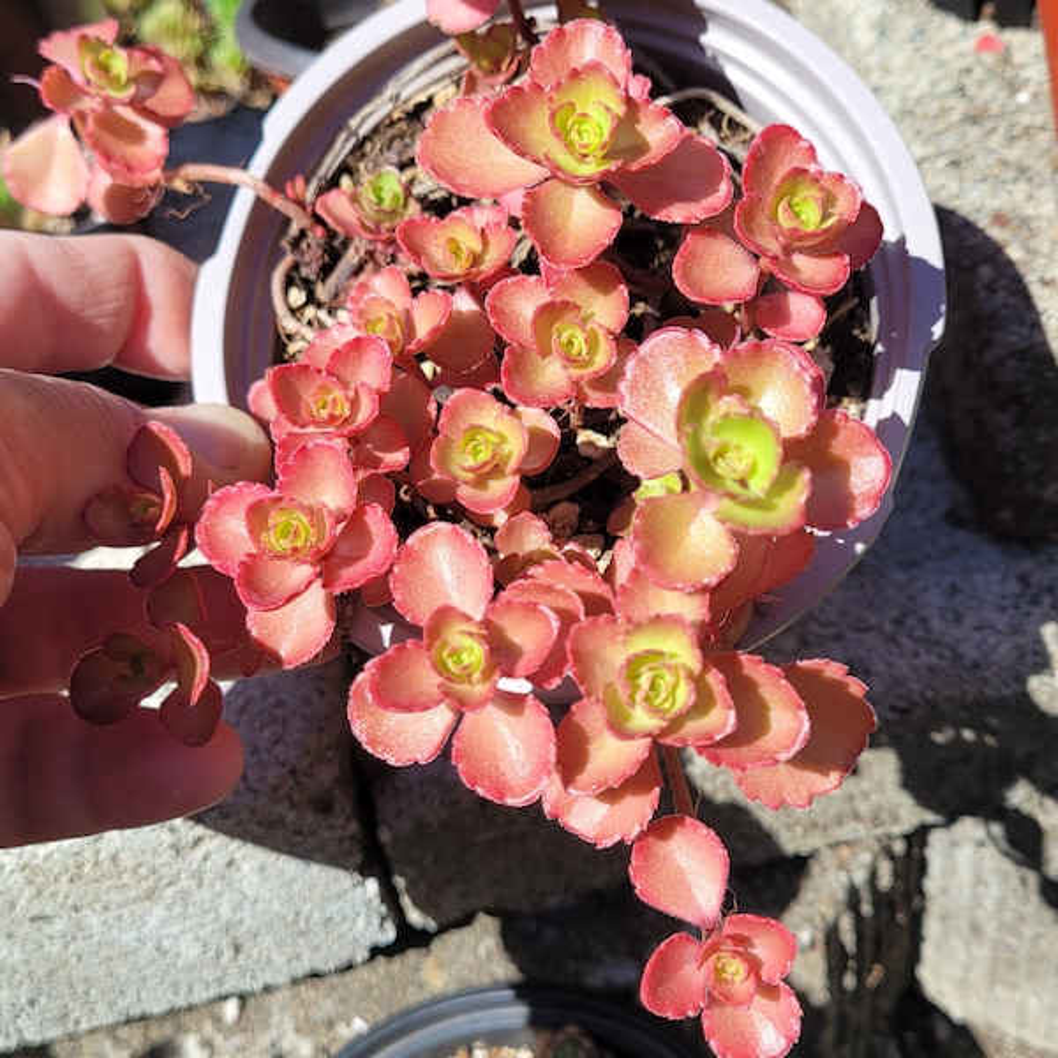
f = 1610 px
1. How far do you reckon the reddish stem near x=237, y=178 is from the pink fleshy leaf near x=822, y=741? In millimetres, please.
131 mm
2. Tell me the width of the pink fleshy leaf near x=822, y=741 in the real world. In millimetres, please.
20 mm
3. How wide is the pink succulent rosette near x=575, y=147, for grasping purposes? In millimetres, please.
43 mm
4. how wide the reddish stem near x=237, y=178 is? In millimetres, please.
3 mm
5. How far away from the viewer does the pink fleshy leaf near x=822, y=741 sit? In millimetres, please.
222 mm
